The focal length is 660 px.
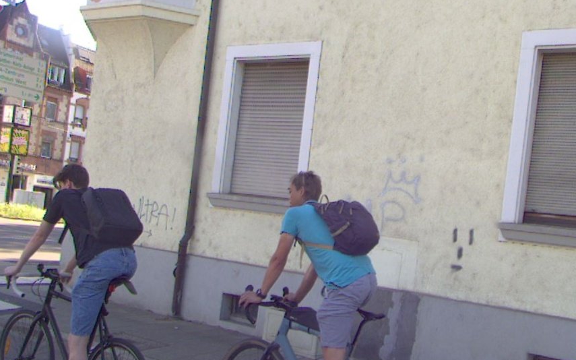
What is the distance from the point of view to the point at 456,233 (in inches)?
272

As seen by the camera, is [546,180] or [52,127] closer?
[546,180]

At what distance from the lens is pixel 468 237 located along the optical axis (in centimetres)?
688

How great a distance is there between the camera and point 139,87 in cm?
1017

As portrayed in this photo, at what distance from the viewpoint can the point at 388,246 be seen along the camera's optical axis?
441 centimetres

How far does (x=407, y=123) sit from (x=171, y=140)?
3677mm

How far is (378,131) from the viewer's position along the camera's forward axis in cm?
765

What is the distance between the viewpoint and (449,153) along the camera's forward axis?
712 centimetres

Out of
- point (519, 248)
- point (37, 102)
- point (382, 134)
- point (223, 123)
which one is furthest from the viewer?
point (37, 102)

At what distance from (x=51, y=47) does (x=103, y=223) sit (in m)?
71.3

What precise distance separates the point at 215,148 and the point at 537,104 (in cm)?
425

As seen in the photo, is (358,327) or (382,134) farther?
(382,134)

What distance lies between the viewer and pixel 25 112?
115 ft

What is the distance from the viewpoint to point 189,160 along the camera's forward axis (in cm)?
939

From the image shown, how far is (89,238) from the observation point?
4.40 metres

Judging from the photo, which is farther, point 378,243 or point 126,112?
point 126,112

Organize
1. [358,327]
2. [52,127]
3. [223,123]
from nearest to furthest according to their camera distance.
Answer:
[358,327]
[223,123]
[52,127]

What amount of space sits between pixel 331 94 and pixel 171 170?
2768mm

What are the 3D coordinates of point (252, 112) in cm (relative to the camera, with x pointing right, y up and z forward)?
(-44, 85, 902)

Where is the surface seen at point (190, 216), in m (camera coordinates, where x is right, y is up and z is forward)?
(-1.29, -0.47, 9.06)

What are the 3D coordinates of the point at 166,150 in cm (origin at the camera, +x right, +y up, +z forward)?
(-171, 39, 967)

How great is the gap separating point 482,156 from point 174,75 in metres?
4.74

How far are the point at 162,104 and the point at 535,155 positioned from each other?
17.5 feet
